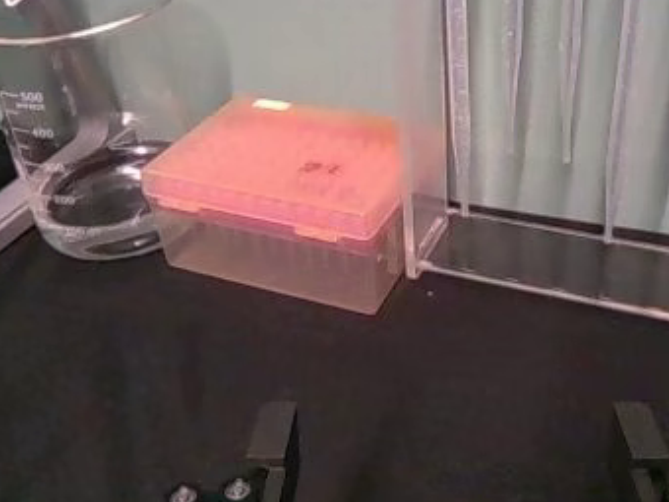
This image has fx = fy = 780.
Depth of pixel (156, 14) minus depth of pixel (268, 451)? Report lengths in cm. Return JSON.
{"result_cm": 18.8}
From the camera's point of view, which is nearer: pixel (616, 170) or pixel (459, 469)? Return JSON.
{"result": "pixel (459, 469)"}
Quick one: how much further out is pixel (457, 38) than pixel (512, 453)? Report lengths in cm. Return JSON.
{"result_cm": 6.5}
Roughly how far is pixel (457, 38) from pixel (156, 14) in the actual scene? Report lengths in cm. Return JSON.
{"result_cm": 13.4}
